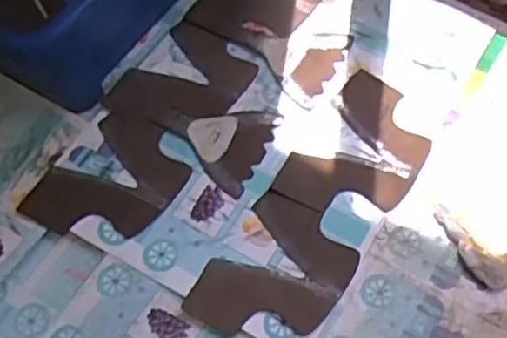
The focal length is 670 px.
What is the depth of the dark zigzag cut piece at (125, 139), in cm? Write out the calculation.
Edges: (215, 35), (58, 233)
Actual size ~ 31.2 cm
Apparent size = sqrt((215 - 58)**2 + (233 - 35)**2) = 253 px
Depth = focal length * actual size / apparent size = 670 * 31.2 / 253 = 82.6 cm
